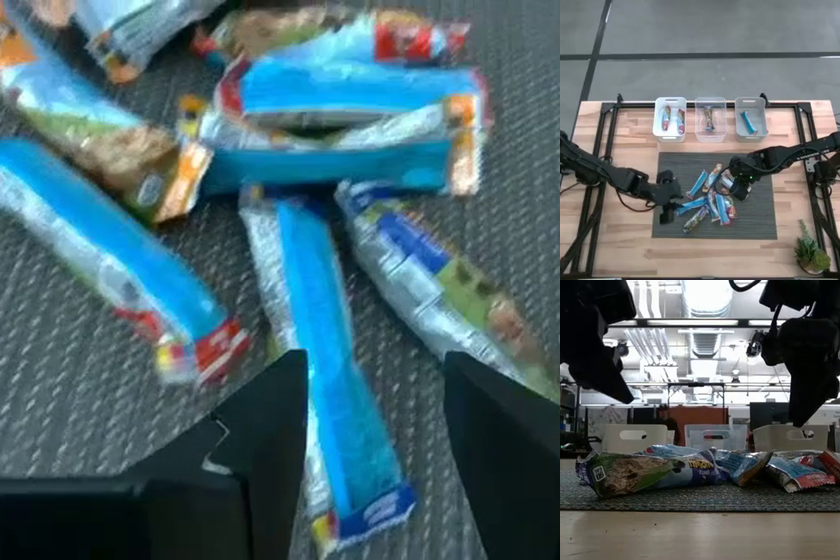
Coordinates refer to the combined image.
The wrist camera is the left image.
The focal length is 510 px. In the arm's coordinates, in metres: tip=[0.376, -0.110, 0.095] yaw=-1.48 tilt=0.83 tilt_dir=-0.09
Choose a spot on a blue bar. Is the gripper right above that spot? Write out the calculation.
Blue bar: at (325, 336)
Where the gripper would land: (325, 427)
Gap right in the image ≈ 0.000 m
Gap up in the image ≈ 0.031 m
Image right, in the arm's axes = (cos(yaw), sin(yaw)) = (cos(-1.48), sin(-1.48)) = (0.091, -0.996)
Image up, in the arm's axes = (-sin(yaw), cos(yaw)) = (0.996, 0.091)
Move = gap right · image right + gap up · image up = 0.000 · (0.091, -0.996) + 0.031 · (0.996, 0.091) = (0.031, 0.003) m
Target = tip + move = (0.376, -0.110) + (0.031, 0.003) = (0.407, -0.107) m
Length of the move = √(0.031² + 0.003²) = 0.031 m
Lined up (within 0.02 m)? 0.031 ≥ 0.02, so no
